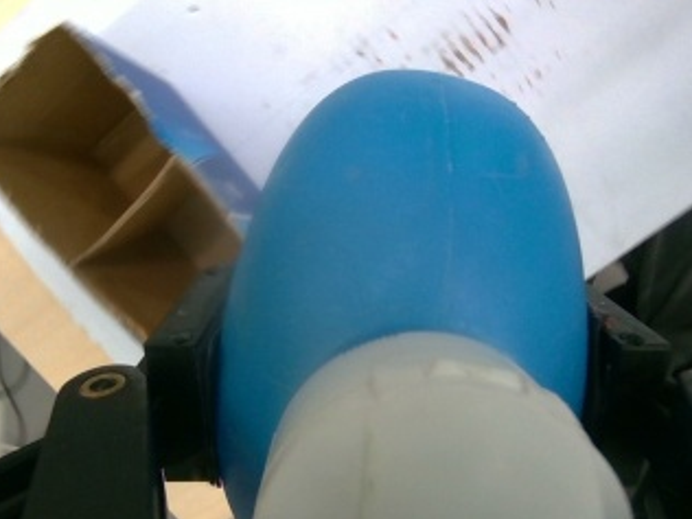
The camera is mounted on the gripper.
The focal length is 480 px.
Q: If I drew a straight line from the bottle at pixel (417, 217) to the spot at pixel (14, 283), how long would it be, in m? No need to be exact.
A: 0.53 m
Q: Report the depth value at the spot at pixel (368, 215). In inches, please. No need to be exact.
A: 3 in
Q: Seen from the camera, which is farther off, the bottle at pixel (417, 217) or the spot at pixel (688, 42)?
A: the spot at pixel (688, 42)
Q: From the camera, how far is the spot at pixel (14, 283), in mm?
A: 471 mm
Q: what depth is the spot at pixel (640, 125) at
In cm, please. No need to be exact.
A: 43 cm
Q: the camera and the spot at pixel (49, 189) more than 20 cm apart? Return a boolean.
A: true
